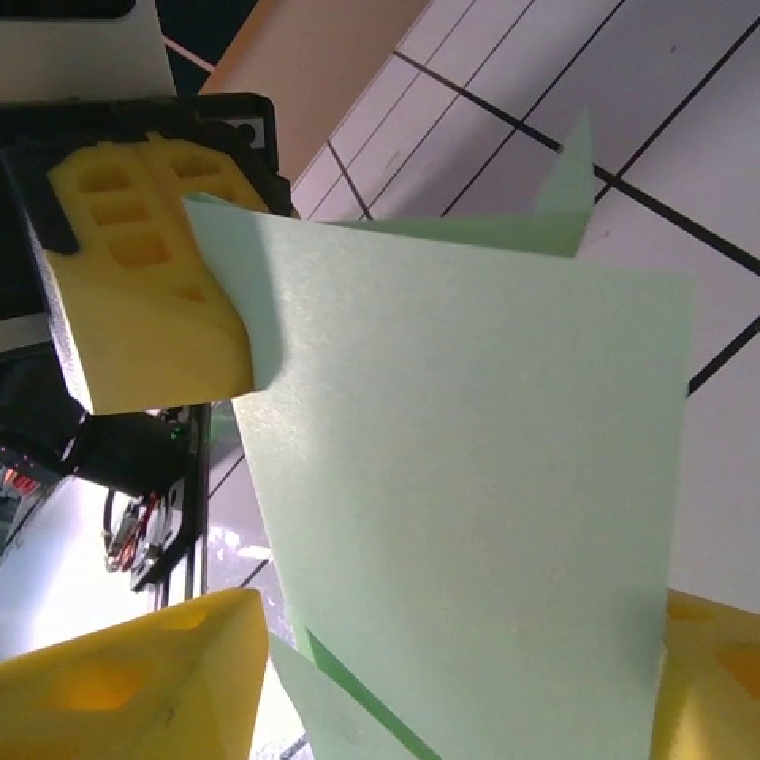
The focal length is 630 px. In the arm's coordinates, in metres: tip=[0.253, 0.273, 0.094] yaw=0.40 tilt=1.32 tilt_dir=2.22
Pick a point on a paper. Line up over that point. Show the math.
Paper: at (464, 418)
Spot straight below the gripper: (699, 728)
Error right in the picture: about 0.029 m (measured in the arm's xy plane; from this camera angle, the point appears left of the landing spot)
Error up in the picture: about 0.009 m
Picture right, in the arm's axes = (cos(yaw), sin(yaw)) = (cos(0.40), sin(0.40)) = (0.921, 0.389)
Picture up, in the arm's axes = (-sin(yaw), cos(yaw)) = (-0.389, 0.921)
Move = error right * picture right + error up * picture up = 0.029 * (0.921, 0.389) + 0.009 * (-0.389, 0.921) = (0.023, 0.020) m
Goal = tip + move = (0.253, 0.273) + (0.023, 0.020) = (0.276, 0.293) m
Distance to move = sqrt(0.023^2 + 0.020^2) = 0.030 m
Lined up before the move (within 0.02 m)? 0.030 >= 0.02, so no
